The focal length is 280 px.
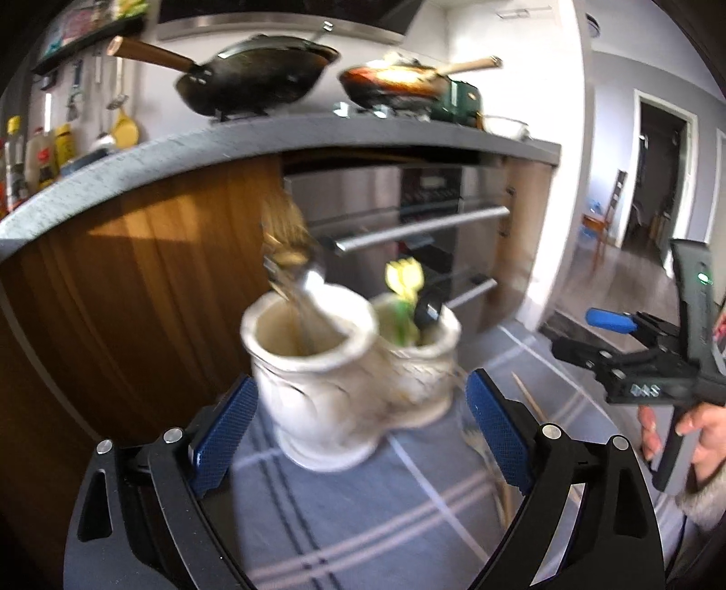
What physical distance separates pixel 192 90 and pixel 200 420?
0.589 meters

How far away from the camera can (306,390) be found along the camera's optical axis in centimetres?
15.8

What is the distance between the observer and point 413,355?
20.1 cm

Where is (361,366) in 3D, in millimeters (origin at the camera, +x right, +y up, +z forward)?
(-1, -42, 171)

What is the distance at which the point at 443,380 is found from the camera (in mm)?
222

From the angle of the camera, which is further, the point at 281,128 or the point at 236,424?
the point at 281,128

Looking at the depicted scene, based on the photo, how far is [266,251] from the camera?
17.8 cm

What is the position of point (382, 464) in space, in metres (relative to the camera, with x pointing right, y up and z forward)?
(0.019, -0.157, 0.235)

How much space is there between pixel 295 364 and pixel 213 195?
26.6 centimetres

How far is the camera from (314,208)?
0.388 metres

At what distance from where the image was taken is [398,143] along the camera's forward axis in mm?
397

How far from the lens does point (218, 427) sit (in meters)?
0.077

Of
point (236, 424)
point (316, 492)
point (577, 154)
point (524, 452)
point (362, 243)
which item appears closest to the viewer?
point (524, 452)

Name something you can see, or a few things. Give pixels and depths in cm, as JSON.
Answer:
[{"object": "yellow-topped utensil", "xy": [403, 279], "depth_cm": 24.8}, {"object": "spoon", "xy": [311, 279], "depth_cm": 20.0}, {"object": "gold fork", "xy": [284, 231], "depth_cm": 17.7}]

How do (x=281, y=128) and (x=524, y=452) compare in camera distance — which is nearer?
(x=524, y=452)

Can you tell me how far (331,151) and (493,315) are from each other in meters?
0.837

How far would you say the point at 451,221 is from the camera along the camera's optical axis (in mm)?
514

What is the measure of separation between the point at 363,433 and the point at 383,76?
28.99 inches
